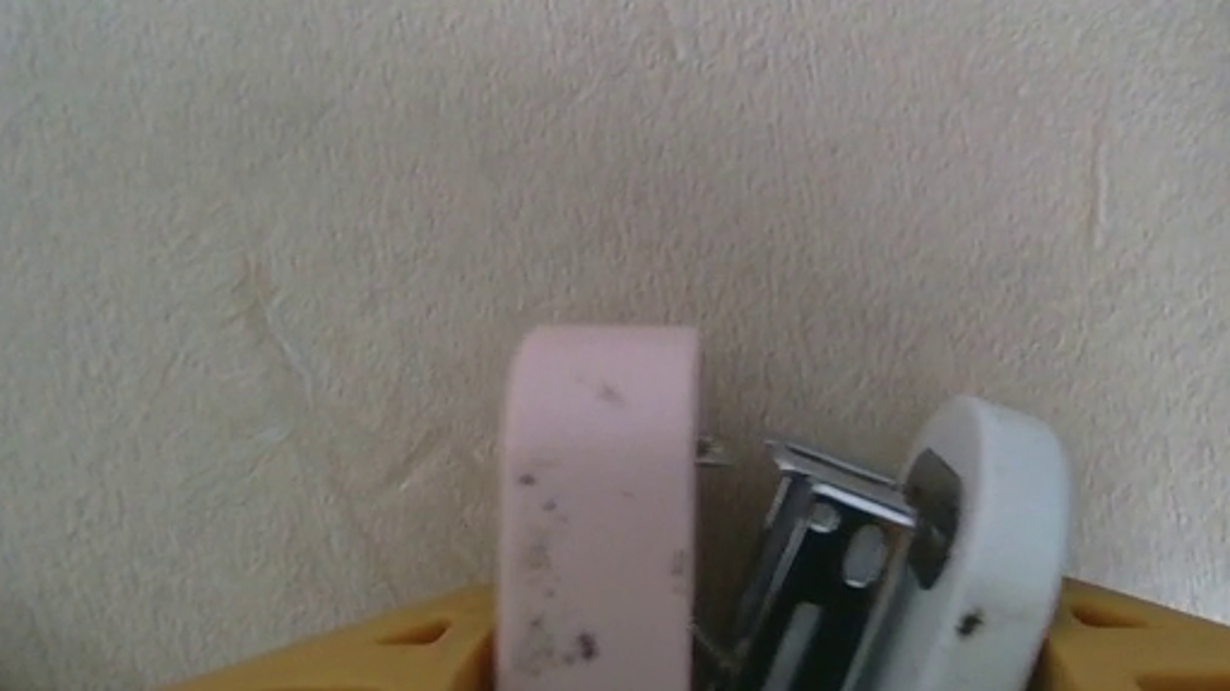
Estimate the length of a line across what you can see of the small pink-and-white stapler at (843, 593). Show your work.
Actual span ~ 4.3 cm
Edges: (499, 593), (1057, 593)
Span in pixels = 1057 - 499 = 558 px
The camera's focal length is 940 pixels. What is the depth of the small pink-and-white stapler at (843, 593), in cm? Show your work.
Depth = focal length * actual span / span in pixels = 940 * 4.3 / 558 = 7.2 cm
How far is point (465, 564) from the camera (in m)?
0.10
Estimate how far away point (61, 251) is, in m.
0.09
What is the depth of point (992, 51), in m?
0.10
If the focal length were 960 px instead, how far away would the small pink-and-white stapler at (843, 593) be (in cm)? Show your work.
Depth = focal length * actual span / span in pixels = 960 * 4.3 / 558 = 7.4 cm
